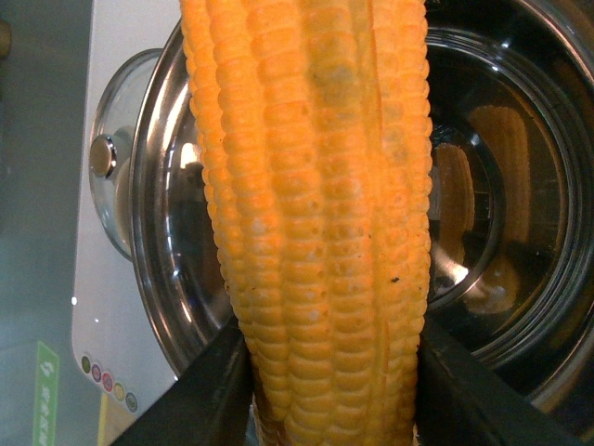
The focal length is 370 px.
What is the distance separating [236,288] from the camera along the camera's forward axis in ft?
0.246

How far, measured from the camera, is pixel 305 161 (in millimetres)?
64

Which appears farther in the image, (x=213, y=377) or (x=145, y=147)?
(x=145, y=147)

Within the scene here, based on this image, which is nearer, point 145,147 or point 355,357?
point 355,357

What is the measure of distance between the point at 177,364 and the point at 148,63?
338mm

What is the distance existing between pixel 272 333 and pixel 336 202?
0.029m

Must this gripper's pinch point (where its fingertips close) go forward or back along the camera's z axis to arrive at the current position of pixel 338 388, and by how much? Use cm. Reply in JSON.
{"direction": "back", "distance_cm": 2.8}

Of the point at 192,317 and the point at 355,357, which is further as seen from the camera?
the point at 192,317

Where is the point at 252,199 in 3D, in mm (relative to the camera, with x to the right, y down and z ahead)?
(-8, -5, 68)

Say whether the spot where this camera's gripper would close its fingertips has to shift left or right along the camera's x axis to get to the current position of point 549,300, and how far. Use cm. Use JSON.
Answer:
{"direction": "right", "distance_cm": 10.3}

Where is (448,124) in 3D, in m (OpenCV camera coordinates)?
(0.084, -0.057, 0.205)

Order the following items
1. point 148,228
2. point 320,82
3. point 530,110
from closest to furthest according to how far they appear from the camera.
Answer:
1. point 320,82
2. point 530,110
3. point 148,228

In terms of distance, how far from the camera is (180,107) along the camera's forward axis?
20.2 centimetres

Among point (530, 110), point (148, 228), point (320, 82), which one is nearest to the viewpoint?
point (320, 82)

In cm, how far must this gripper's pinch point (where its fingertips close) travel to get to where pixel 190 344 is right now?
13.6

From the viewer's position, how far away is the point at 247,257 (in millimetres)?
71

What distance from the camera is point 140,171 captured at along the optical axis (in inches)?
8.15

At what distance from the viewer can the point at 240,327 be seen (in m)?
0.076

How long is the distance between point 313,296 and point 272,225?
1.5 centimetres

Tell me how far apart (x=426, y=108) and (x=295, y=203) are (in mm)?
32

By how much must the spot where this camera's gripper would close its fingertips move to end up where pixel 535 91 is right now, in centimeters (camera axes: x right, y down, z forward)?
(9.1, -7.9, 5.2)

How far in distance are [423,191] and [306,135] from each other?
0.084 ft

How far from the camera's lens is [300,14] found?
61mm

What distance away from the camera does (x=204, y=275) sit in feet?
0.732

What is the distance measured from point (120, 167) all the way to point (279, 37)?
34.1 centimetres

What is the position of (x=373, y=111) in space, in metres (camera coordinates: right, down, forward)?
(0.013, -0.020, 0.064)

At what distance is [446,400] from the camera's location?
6.9 centimetres
